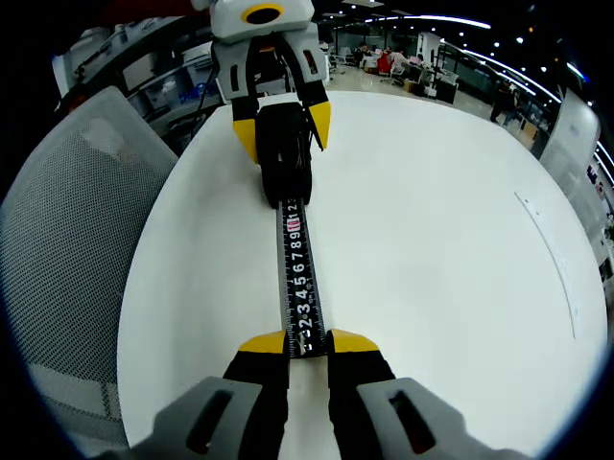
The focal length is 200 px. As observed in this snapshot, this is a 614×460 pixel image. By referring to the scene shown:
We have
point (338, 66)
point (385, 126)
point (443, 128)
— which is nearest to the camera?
point (385, 126)

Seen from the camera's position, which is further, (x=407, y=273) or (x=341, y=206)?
(x=341, y=206)

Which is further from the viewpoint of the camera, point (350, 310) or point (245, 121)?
point (245, 121)

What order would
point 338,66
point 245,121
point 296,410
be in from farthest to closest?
1. point 338,66
2. point 245,121
3. point 296,410

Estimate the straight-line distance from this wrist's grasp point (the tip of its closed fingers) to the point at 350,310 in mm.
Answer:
28

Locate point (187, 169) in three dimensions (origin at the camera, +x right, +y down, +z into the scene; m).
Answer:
(-0.183, -0.102, 0.251)

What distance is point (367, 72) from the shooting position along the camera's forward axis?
3935mm

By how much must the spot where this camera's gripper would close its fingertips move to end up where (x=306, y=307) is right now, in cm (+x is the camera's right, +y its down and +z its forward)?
(-0.7, -1.6, 0.3)

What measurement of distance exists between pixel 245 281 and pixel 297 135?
12.3 centimetres

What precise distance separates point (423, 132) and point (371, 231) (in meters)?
0.287

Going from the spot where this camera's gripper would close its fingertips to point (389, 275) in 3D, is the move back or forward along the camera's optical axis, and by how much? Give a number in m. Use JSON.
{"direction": "forward", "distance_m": 0.024}

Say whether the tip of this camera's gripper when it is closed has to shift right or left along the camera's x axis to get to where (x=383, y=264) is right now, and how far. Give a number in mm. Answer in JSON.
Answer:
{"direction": "right", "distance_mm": 55}

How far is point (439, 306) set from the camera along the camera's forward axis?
131mm

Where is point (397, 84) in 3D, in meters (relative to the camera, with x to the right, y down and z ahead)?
(2.014, -3.528, 3.386)

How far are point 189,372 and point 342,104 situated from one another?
503 millimetres

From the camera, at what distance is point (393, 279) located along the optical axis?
0.147 metres

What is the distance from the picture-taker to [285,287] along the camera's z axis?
137mm

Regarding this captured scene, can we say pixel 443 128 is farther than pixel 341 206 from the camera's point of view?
Yes

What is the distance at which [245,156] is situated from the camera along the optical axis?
254 mm

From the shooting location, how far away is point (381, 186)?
0.209m

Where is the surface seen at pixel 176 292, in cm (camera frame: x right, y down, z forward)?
(-11.6, 4.8, 14.2)

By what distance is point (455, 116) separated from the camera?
42.1 centimetres

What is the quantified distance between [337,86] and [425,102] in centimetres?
343.2

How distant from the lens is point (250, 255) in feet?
0.536

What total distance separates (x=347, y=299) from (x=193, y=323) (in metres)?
0.120

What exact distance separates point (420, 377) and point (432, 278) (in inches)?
3.19

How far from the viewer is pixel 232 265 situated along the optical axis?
158mm
